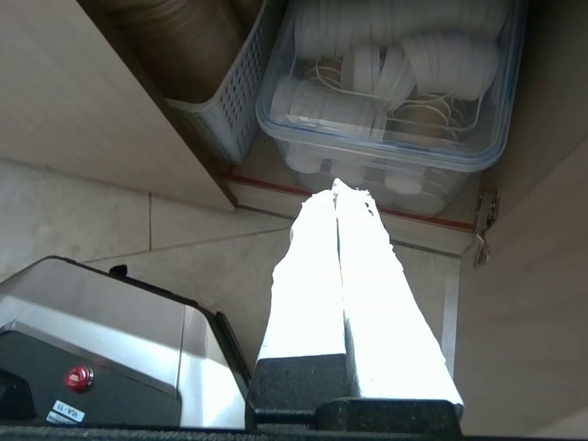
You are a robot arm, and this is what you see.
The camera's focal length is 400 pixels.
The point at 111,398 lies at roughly 471 millimetres from the camera.
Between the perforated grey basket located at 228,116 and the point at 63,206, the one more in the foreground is the perforated grey basket located at 228,116.
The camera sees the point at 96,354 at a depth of 485 millimetres.
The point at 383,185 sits 604 millimetres from the camera.
